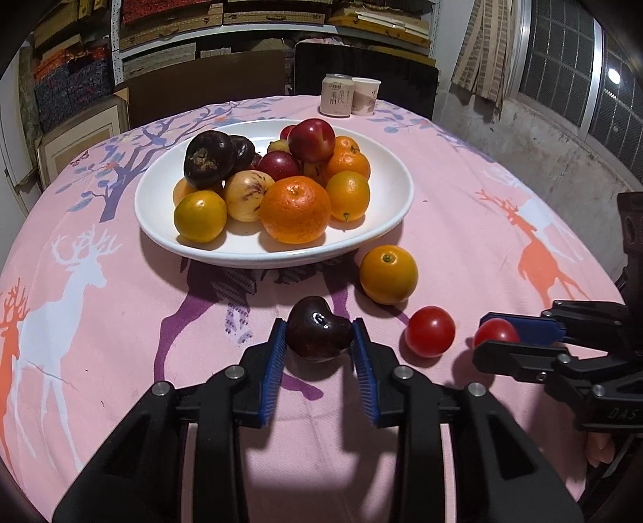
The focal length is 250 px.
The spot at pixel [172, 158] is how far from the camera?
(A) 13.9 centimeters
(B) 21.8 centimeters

(B)

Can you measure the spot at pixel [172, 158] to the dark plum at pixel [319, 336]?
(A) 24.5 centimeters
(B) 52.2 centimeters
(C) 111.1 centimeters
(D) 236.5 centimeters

(A)

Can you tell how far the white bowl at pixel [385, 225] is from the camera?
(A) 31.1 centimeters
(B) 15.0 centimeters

(B)

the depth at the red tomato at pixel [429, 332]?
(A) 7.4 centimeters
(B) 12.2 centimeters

(B)

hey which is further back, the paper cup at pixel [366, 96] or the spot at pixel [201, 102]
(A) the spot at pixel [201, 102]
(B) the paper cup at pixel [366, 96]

(A)

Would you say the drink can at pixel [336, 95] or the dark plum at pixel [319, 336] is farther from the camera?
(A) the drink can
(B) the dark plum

(A)

